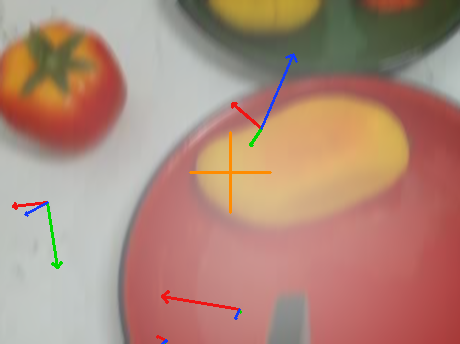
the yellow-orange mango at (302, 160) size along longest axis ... 11.5 centimetres
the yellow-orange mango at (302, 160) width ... 6.7 centimetres
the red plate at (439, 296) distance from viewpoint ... 50.4 centimetres
